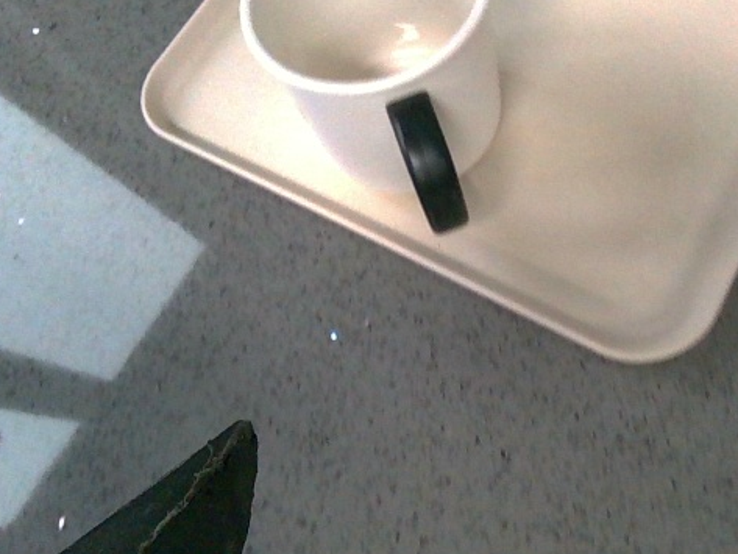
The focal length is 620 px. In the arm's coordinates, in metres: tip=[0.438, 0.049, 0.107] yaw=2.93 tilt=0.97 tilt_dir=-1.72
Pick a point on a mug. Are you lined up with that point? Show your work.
Mug: at (364, 14)
Where the gripper would land if lowered straight down: (517, 532)
Gap right in the image: about -0.061 m
Gap up in the image: about 0.207 m
Image right, in the arm's axes = (cos(yaw), sin(yaw)) = (cos(2.93), sin(2.93)) = (-0.978, 0.210)
Image up, in the arm's axes = (-sin(yaw), cos(yaw)) = (-0.210, -0.978)
Move = gap right * image right + gap up * image up = -0.061 * (-0.978, 0.210) + 0.207 * (-0.210, -0.978) = (0.016, -0.215) m
Goal = tip + move = (0.438, 0.049) + (0.016, -0.215) = (0.454, -0.166) m
Distance to move = sqrt(0.016^2 + (-0.215)^2) = 0.216 m
Lined up (within 0.02 m)? 0.216 >= 0.02, so no
